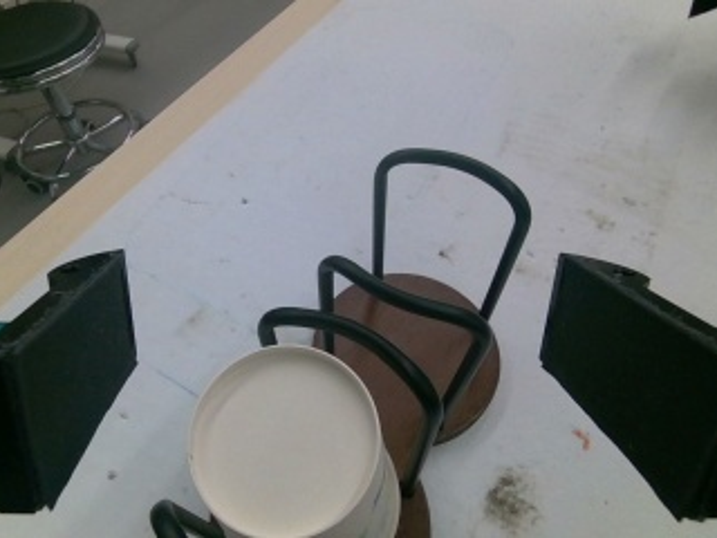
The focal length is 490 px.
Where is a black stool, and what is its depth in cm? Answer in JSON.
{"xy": [30, 45], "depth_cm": 98.3}
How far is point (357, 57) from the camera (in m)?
0.485
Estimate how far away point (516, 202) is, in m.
0.195
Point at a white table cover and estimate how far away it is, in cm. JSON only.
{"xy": [538, 101], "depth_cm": 42.1}
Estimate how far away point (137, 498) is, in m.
0.259
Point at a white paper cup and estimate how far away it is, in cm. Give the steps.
Location: (290, 449)
Edge pixels: (189, 441), (382, 441)
Size in pixels = 382 - 189 = 193 px
Physical size ≈ 5.4 cm
Depth = focal length · physical size / size in pixels = 490 · 5.4 / 193 = 13.7 cm
